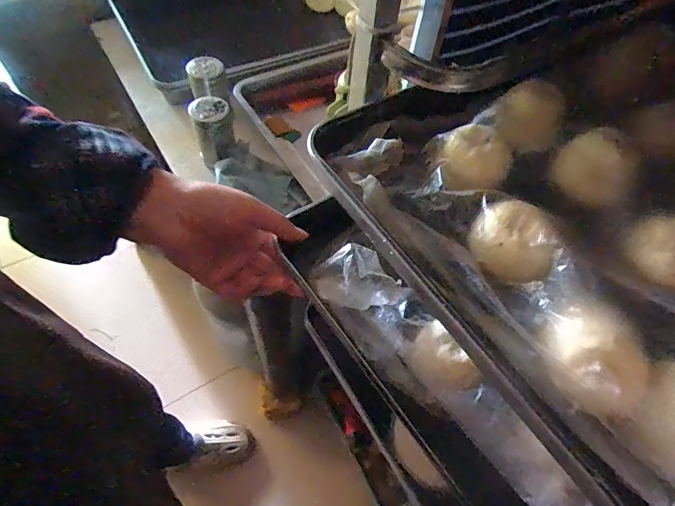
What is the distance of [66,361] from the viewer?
24.24 inches

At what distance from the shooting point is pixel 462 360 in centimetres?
35.0

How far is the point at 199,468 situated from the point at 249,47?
1350 millimetres

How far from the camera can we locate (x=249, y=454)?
4.152ft

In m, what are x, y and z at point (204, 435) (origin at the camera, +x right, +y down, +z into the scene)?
(-0.398, 0.549, 1.206)

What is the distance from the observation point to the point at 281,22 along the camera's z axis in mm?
1357

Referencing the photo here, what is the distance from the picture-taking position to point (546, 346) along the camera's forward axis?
0.27 m

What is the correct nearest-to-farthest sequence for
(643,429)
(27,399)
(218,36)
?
(643,429) → (27,399) → (218,36)

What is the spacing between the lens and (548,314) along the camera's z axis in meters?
0.28

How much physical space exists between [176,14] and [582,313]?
1.26 meters

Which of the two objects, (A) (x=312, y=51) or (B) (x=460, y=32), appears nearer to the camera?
(B) (x=460, y=32)

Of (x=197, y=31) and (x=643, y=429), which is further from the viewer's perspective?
(x=197, y=31)

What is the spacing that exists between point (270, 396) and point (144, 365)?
0.41m

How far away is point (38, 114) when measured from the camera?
0.36m

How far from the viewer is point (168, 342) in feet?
4.29

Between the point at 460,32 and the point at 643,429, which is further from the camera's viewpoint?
the point at 460,32

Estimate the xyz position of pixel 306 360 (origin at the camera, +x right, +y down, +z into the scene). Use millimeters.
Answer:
(-103, 357, 1326)

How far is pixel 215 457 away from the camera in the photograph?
120.7 cm

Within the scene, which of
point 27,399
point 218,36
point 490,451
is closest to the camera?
point 490,451

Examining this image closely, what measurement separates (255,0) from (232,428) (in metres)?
1.34

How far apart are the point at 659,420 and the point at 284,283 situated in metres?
0.34

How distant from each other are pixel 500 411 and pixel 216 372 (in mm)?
1223

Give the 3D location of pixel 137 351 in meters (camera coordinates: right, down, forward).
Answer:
(-0.630, 0.311, 1.269)
